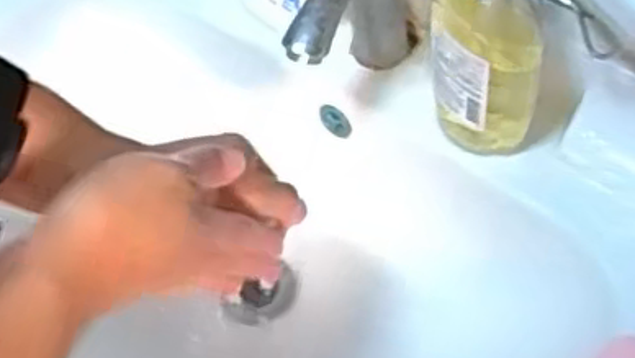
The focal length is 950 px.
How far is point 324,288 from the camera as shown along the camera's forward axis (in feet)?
2.54

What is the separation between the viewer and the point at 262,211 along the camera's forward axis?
0.53 metres

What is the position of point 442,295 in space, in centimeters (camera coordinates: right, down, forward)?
(9.4, 8.7, 71.7)

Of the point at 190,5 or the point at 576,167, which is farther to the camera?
the point at 190,5

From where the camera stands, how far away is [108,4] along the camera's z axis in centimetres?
79.5

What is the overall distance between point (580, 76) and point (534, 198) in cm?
9.1

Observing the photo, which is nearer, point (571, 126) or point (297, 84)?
point (571, 126)

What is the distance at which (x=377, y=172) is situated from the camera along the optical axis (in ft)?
2.40

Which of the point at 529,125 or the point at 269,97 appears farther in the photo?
the point at 269,97

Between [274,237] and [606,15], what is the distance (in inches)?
8.87

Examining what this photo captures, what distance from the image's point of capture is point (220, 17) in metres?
0.76

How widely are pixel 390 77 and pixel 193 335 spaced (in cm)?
23.4

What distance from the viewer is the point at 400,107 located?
2.303 feet

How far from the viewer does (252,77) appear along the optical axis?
0.76 m

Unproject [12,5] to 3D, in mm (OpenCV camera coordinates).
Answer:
(-255, -145, 802)

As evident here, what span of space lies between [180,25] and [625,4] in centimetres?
38.7

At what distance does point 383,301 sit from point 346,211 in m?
0.08

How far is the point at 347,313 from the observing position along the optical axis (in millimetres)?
765

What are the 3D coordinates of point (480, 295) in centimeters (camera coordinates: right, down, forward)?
(11.9, 8.5, 70.0)

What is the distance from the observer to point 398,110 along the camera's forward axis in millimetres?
703

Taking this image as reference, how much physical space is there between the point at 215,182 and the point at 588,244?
292 mm
